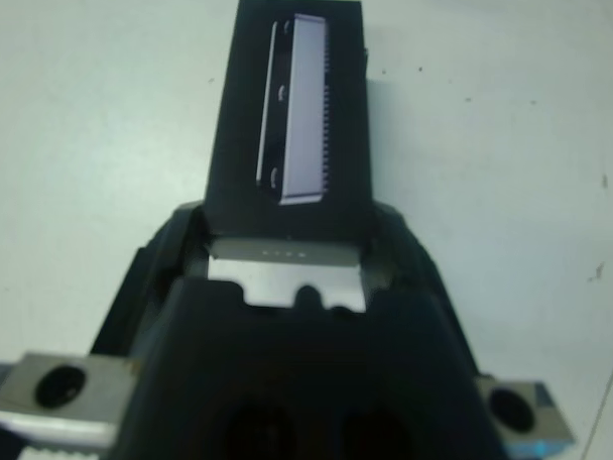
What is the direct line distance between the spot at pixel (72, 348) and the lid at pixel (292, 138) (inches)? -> roughly 6.8 inches
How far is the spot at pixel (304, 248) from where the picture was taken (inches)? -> roughly 3.7 inches
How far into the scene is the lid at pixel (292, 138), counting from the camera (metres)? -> roughly 0.101 metres
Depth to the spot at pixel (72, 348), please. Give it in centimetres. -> roughly 15.8 centimetres
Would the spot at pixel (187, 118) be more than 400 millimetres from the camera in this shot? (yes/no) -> no
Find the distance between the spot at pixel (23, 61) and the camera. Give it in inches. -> roughly 6.6 inches
